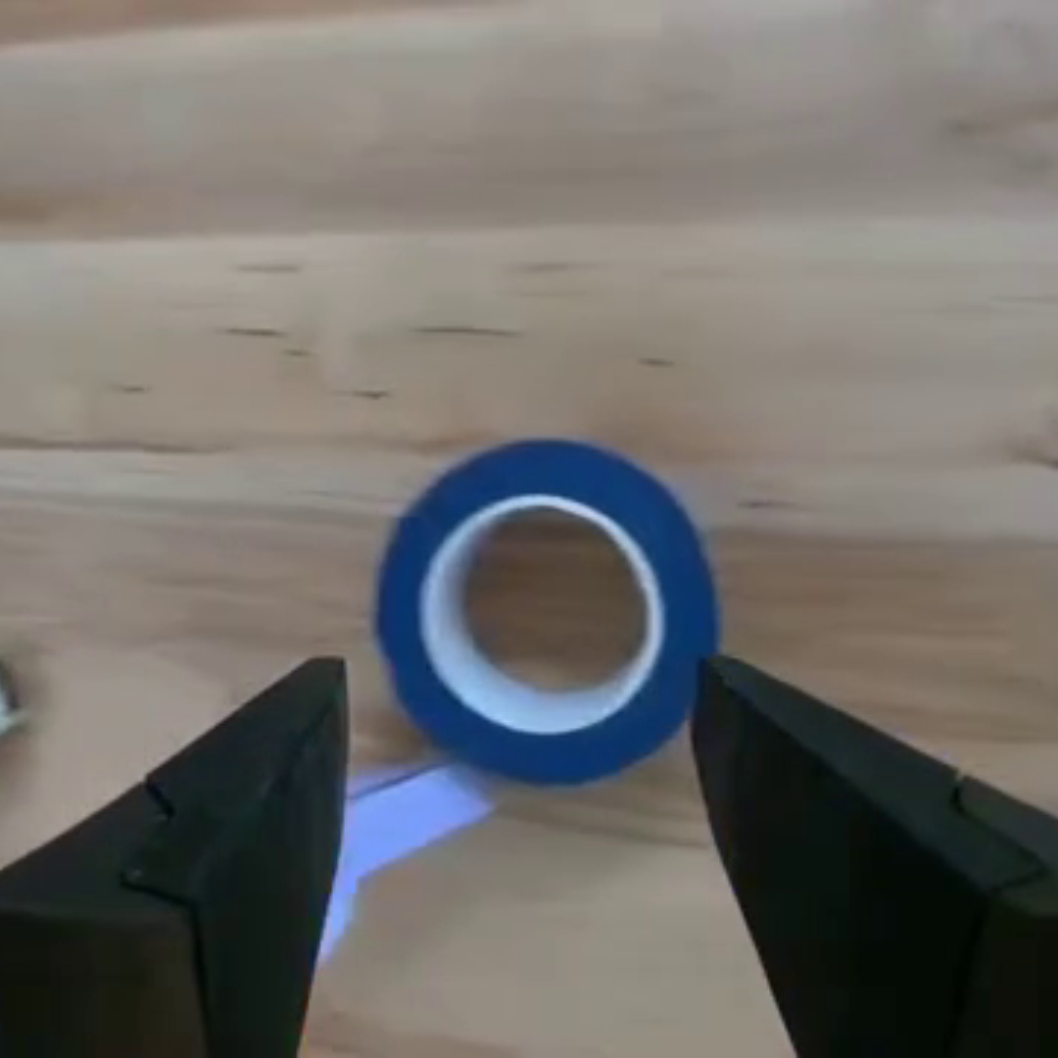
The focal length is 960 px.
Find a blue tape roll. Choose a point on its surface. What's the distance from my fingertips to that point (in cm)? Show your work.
Where the fingertips would meet: pixel (537, 697), depth ≈ 10.9 cm
Blue tape roll: pixel (548, 736), depth ≈ 17.0 cm
Forward = object depth - fingertip depth = 17.0 - 10.9 = 6.1 cm
Right of the fingertips ≈ 0.8 cm
Down from the fingertips ≈ 1.7 cm
Straight-line distance = √(forward² + right² + down²) = √(6.1² + 0.8² + 1.7²) = 6.4 cm
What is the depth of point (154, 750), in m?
0.22
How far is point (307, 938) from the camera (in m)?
0.09
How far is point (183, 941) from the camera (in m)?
0.06
